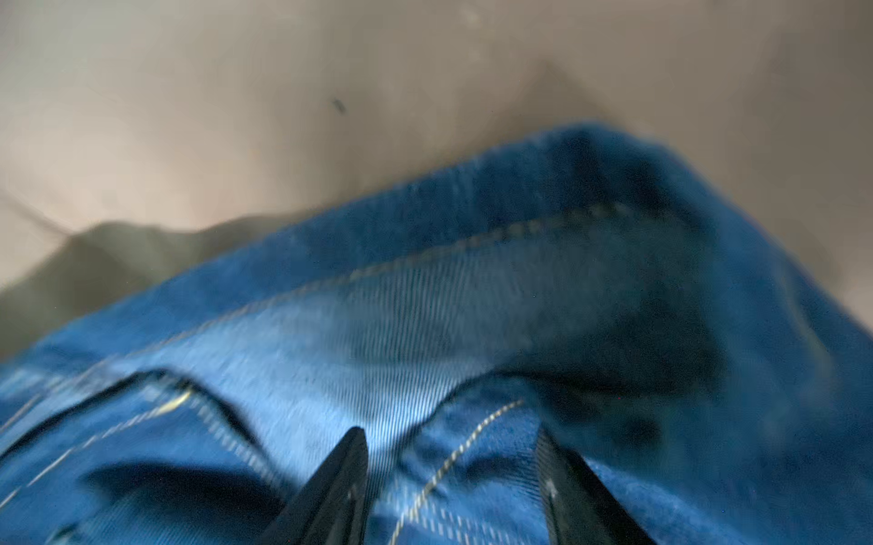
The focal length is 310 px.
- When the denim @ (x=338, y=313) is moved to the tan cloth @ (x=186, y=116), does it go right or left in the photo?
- Left
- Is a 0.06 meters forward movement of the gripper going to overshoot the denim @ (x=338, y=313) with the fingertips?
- Yes
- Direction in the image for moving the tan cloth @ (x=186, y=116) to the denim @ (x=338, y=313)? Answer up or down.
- Down
